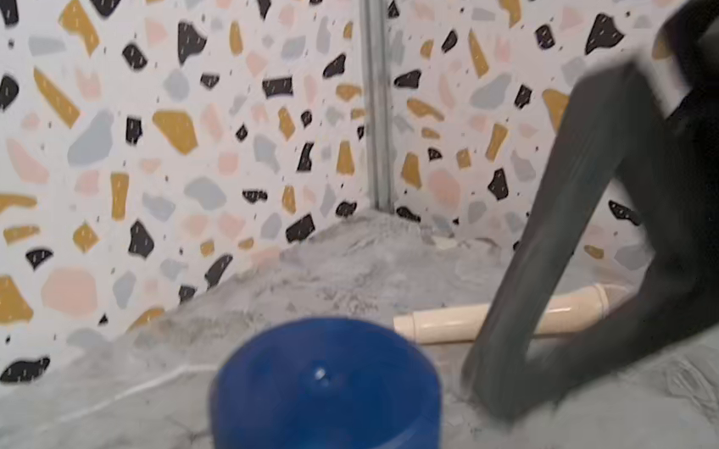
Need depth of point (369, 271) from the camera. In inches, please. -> 28.5 inches.
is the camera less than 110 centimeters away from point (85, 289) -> Yes.
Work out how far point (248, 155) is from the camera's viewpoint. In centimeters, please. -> 75.2 centimeters.
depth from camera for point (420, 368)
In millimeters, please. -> 61 millimeters.
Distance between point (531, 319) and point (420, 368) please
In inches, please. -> 2.7 inches.
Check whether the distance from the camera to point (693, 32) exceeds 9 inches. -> No.
